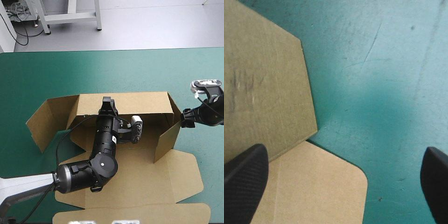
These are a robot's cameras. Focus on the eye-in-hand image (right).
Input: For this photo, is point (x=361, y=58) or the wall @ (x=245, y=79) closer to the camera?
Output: wall @ (x=245, y=79)
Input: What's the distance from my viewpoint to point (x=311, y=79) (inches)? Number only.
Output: 9.8
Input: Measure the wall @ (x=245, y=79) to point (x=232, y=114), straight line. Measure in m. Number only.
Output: 0.025
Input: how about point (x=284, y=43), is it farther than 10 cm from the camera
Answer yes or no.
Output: yes
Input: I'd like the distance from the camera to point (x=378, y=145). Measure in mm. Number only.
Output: 242
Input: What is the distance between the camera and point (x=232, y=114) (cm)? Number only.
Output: 12.2
